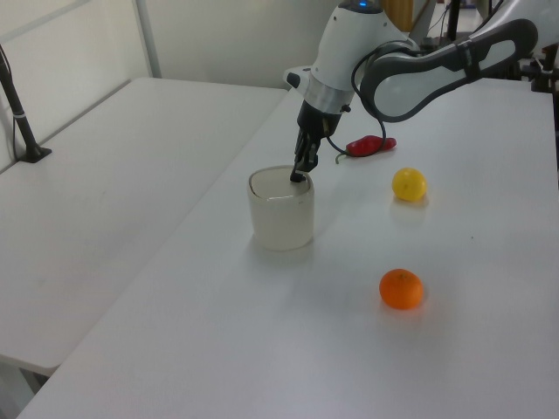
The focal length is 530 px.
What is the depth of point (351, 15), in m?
0.826
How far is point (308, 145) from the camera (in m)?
0.971
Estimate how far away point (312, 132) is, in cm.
95.7
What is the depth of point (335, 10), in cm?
85.0
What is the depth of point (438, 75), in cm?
78.1
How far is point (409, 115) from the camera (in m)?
0.824
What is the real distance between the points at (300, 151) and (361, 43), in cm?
24.0
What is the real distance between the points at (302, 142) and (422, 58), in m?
0.281
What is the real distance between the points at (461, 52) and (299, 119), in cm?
31.1
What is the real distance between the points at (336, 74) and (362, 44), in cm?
6.4
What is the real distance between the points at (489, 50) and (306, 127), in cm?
33.0
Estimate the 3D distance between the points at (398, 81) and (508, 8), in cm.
18.4
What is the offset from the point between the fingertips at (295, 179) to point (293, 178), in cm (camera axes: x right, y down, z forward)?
-0.6, -0.1, -1.1
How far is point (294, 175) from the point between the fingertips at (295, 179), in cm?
2.1
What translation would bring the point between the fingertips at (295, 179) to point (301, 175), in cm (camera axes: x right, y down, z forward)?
1.1, -0.6, -2.3
